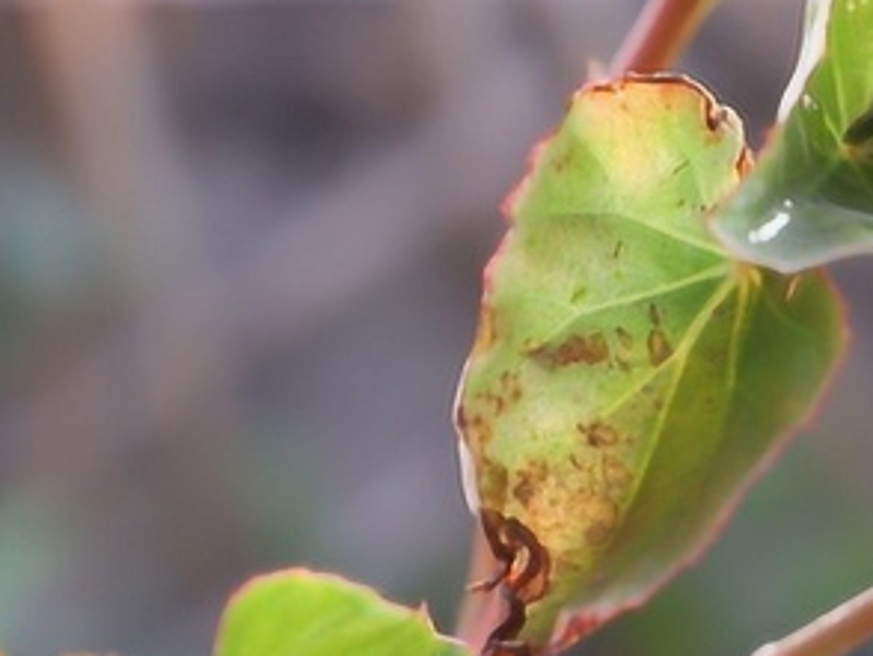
Checking: how far is pixel 856,4 from the green leaf located at 630,357? A rough figure will do.
The 3D distance between pixel 856,4 and the green leaf located at 630,357 comes to 0.05 metres.
Compute the depth of pixel 856,4 in camera coordinates. A rough figure will do.
From the viewpoint of this photo, pixel 856,4 is 0.33 metres away.
From this vantage point, how far off is the green leaf located at 630,357? A rough figure will do.
The green leaf located at 630,357 sits 0.37 metres from the camera.
I want to know how far pixel 530,512 is from the camera. A rough figure will do.
Along the camera's viewing axis, pixel 530,512 is 0.36 metres out.
whether pixel 767,399 is farther from the viewer than pixel 800,224
Yes
